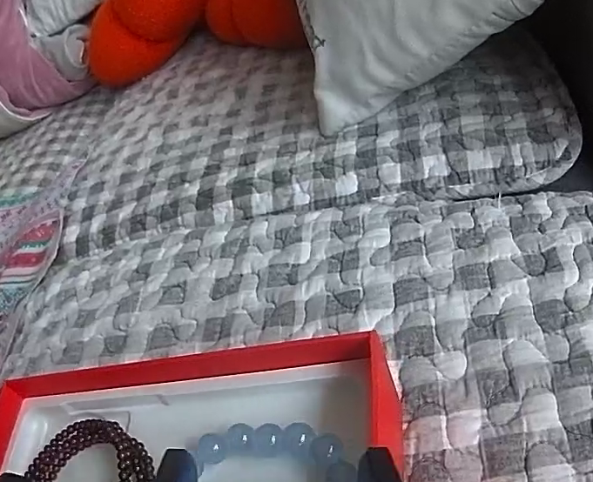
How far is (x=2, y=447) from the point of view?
211 millimetres

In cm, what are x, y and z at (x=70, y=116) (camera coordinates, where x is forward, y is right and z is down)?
(79.0, -35.5, -21.0)

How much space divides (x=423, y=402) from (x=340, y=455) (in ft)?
0.22

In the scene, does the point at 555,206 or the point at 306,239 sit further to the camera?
the point at 306,239

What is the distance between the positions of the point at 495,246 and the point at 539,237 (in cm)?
2.5

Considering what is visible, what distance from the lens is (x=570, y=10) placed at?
1.013 ft

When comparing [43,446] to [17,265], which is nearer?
[43,446]

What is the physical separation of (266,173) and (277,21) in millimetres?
225

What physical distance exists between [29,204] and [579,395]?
59.9 centimetres

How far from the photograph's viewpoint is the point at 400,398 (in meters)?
0.21

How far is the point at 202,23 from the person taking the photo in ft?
2.28

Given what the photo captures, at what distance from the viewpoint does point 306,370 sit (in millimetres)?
192

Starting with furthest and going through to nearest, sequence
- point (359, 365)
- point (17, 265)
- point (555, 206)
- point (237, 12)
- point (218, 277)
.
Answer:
point (237, 12) > point (17, 265) > point (218, 277) > point (555, 206) > point (359, 365)

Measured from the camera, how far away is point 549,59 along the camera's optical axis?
1.327ft

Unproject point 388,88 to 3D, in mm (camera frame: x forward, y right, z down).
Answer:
(383, 68, -115)

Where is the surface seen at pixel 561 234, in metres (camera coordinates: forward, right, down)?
(0.255, 0.137, -0.008)

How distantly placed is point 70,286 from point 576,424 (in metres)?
0.34

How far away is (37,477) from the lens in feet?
0.66

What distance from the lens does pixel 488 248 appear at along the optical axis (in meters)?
0.27

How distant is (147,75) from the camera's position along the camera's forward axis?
0.71 m

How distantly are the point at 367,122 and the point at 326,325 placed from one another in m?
0.20

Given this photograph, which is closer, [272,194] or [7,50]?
[272,194]

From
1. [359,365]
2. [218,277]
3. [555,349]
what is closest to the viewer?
[359,365]
